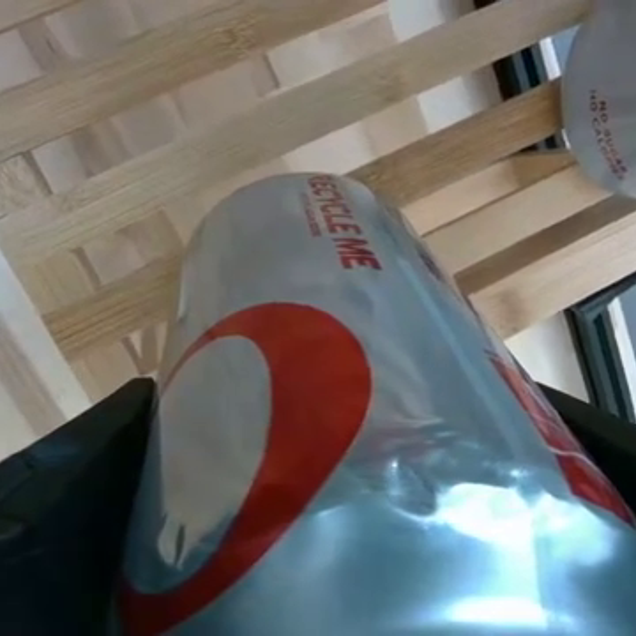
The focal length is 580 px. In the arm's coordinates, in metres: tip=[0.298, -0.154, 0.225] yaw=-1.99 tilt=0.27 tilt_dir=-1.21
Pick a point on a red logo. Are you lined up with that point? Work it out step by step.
Red logo: at (322, 354)
Where the gripper would land: (356, 410)
Offset right in the picture: about -0.014 m
Offset up in the picture: about 0.018 m
Picture right, in the arm's axes = (cos(yaw), sin(yaw)) = (cos(-1.99), sin(-1.99)) = (-0.407, -0.913)
Picture up, in the arm's axes = (-sin(yaw), cos(yaw)) = (0.913, -0.407)
Move = offset right * picture right + offset up * picture up = -0.014 * (-0.407, -0.913) + 0.018 * (0.913, -0.407) = (0.022, 0.005) m
New position = tip + move = (0.298, -0.154) + (0.022, 0.005) = (0.320, -0.149) m
Length of the move = sqrt(0.022^2 + 0.005^2) = 0.023 m
Lined up (within 0.02 m)? 0.023 >= 0.02, so no
